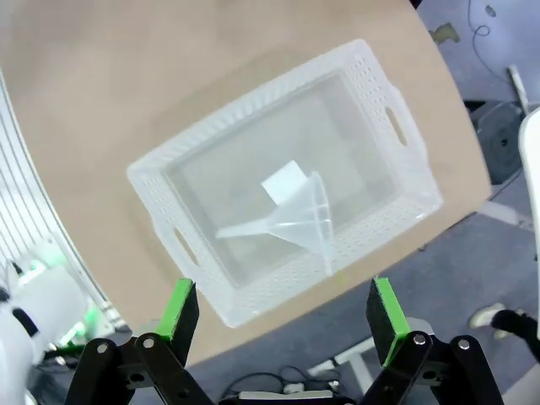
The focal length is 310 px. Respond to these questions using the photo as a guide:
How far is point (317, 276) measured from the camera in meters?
0.334

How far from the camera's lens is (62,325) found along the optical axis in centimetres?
44.1

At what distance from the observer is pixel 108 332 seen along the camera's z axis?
52.7cm

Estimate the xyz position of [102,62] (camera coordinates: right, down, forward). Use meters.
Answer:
(-0.227, -0.198, 0.339)

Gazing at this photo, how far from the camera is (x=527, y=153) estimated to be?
15.89 inches

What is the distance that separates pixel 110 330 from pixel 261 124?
494 millimetres

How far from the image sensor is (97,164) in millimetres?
361

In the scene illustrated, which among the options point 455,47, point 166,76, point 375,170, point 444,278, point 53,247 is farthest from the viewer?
point 444,278

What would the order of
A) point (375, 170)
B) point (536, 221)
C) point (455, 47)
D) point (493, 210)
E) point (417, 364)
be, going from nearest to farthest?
point (417, 364)
point (375, 170)
point (536, 221)
point (493, 210)
point (455, 47)

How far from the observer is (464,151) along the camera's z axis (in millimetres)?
389

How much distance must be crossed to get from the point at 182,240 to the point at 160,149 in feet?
0.454

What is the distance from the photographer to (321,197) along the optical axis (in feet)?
1.265

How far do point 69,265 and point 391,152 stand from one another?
59.5cm

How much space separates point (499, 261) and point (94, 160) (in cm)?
190.9

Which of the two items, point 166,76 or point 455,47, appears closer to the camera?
point 166,76

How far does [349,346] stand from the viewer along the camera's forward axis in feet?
4.698

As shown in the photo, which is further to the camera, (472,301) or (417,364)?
(472,301)

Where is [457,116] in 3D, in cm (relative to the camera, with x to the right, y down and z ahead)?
(27.4, -13.6, 38.0)

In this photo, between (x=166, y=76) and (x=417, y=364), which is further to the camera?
(x=166, y=76)

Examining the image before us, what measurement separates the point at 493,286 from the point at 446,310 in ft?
1.167

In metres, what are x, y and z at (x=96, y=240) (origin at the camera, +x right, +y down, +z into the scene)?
(-0.241, 0.044, 0.377)

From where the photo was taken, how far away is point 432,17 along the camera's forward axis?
115.9cm
